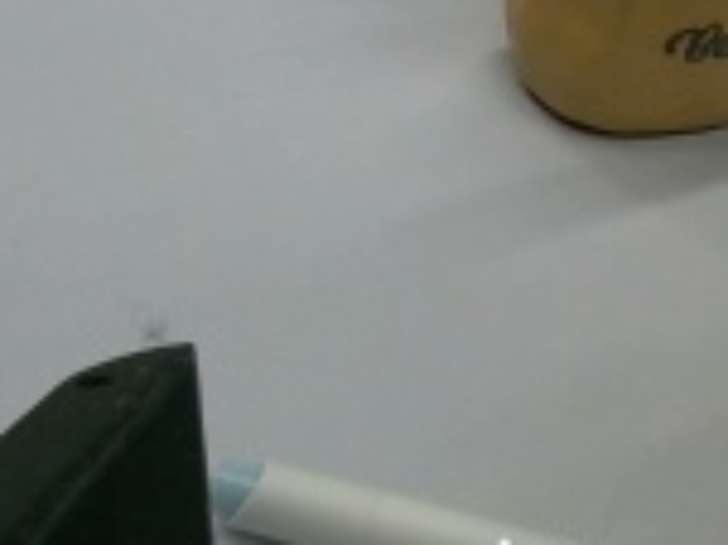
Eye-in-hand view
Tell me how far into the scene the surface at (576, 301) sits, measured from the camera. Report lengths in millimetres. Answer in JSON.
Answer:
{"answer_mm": 241}
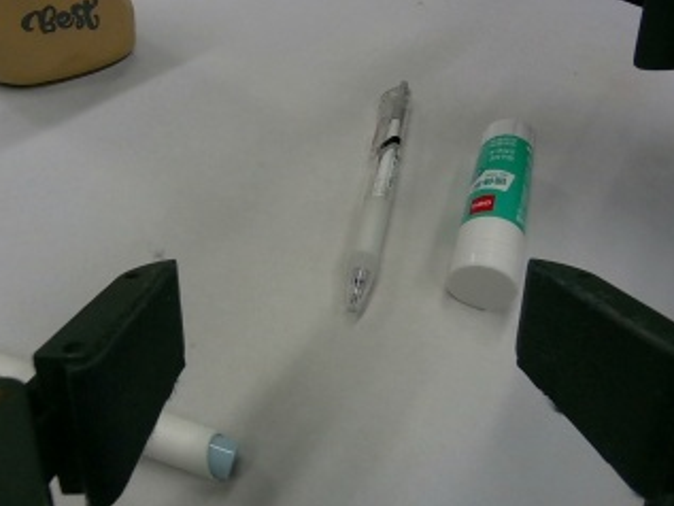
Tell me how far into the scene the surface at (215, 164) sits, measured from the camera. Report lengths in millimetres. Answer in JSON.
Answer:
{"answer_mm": 205}
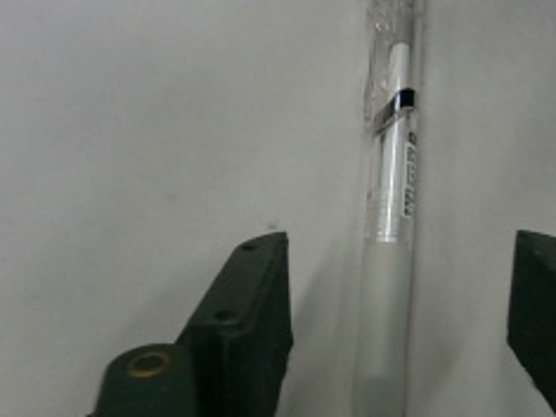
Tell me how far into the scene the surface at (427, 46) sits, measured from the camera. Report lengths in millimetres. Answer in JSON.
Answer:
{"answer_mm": 150}
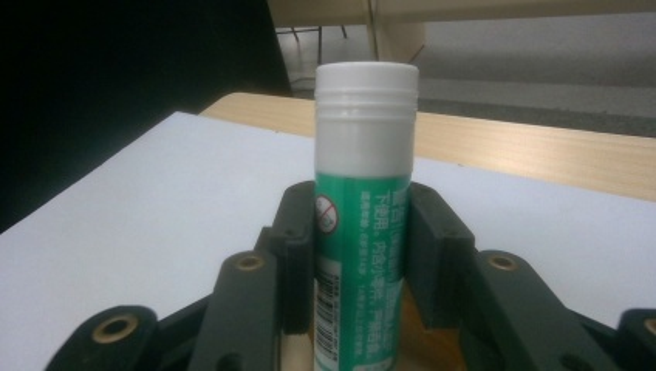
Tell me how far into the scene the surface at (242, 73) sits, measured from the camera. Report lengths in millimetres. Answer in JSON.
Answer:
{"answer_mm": 1076}
